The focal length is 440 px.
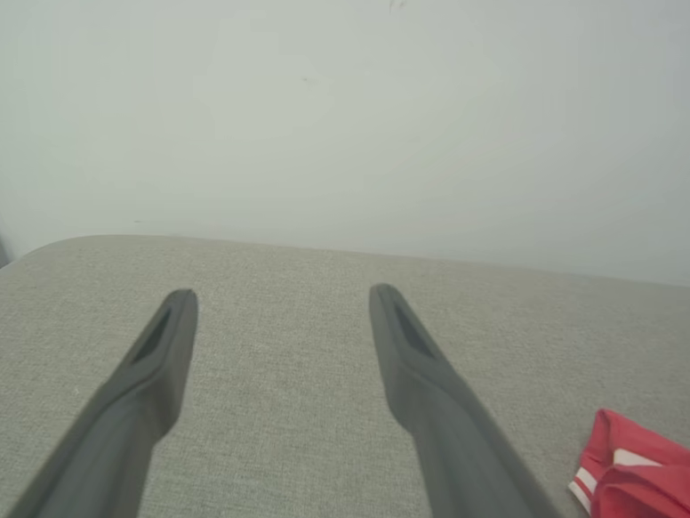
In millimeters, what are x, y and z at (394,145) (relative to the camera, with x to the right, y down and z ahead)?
(68, -160, 621)

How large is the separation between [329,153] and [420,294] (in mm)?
301

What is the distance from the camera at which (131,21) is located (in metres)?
0.567

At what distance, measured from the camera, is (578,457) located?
0.258 m

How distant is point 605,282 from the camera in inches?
18.55

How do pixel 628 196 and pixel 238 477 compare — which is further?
pixel 628 196

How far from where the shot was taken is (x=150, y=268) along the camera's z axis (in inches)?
16.69

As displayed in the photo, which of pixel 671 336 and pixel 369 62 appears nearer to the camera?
pixel 671 336

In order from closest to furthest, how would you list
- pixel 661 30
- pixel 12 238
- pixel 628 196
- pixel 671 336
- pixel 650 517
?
pixel 650 517 → pixel 671 336 → pixel 661 30 → pixel 628 196 → pixel 12 238

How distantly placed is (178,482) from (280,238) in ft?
1.651

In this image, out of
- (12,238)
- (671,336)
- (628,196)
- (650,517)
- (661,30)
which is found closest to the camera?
(650,517)

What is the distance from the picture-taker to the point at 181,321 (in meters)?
0.086

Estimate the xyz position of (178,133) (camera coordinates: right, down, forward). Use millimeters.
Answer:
(-250, -190, 634)

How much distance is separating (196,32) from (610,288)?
0.585m

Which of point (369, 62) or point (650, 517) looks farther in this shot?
point (369, 62)

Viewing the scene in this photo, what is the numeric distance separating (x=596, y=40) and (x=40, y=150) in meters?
0.813

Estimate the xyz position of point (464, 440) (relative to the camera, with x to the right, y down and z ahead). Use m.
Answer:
(0.018, 0.027, 0.067)

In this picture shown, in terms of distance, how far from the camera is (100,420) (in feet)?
0.210

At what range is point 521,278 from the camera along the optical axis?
46.5 centimetres

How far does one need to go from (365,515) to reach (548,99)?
55.6cm

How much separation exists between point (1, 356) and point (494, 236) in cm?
61.7

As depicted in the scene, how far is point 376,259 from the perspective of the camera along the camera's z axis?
1.591 ft

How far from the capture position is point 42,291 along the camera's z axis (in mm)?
376
